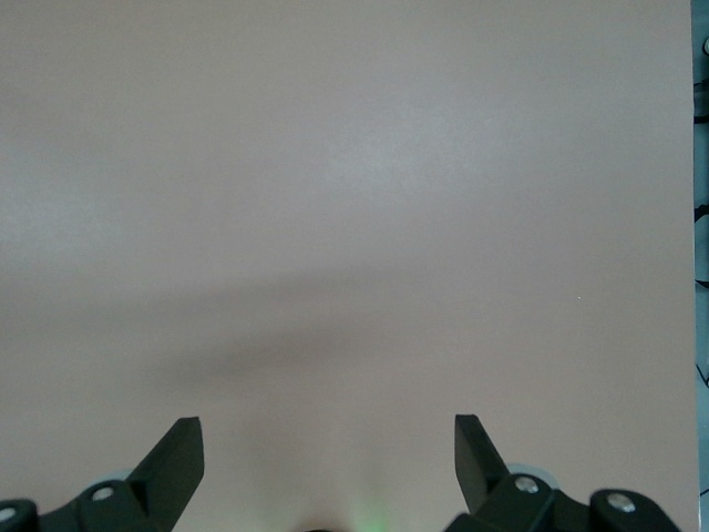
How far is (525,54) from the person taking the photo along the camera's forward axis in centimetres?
62.3

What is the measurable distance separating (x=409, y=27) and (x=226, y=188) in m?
0.357

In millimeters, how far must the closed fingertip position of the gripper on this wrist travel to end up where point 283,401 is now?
562

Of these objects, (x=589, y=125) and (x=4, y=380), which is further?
(x=4, y=380)

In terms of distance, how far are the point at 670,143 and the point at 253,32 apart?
0.644 metres

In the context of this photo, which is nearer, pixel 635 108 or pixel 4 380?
pixel 635 108

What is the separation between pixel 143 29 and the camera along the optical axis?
0.612 meters

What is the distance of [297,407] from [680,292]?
640 millimetres

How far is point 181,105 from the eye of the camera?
628 mm

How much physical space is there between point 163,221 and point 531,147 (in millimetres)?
568

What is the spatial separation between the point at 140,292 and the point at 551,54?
0.716 m

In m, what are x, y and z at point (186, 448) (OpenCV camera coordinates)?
(-0.055, 0.058, 0.137)

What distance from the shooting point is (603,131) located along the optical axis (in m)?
0.639

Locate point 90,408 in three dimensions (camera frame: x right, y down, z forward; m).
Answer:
(-0.434, 0.229, 0.690)

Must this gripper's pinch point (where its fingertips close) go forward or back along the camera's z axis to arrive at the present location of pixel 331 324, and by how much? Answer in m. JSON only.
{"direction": "forward", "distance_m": 0.511}

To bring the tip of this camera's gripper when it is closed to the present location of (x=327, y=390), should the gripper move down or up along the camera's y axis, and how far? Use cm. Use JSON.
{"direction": "down", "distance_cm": 13.8}

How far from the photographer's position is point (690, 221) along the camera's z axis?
661 mm

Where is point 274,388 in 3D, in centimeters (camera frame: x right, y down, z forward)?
(-13.4, 19.4, 68.9)

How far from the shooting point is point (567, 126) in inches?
25.12

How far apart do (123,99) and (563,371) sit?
0.798 metres

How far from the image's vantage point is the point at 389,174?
0.646 m

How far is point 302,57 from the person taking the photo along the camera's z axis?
0.620 metres

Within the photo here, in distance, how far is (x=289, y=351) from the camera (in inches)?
26.80

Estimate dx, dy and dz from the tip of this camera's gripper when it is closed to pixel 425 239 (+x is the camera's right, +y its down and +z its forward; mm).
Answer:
(116, -102, 495)
